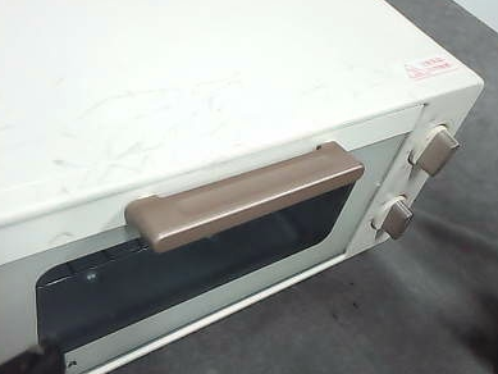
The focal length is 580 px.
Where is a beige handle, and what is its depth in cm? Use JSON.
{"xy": [182, 218], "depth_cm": 26.7}
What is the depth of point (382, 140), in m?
0.380
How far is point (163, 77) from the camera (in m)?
0.317
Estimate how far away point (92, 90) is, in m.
0.294
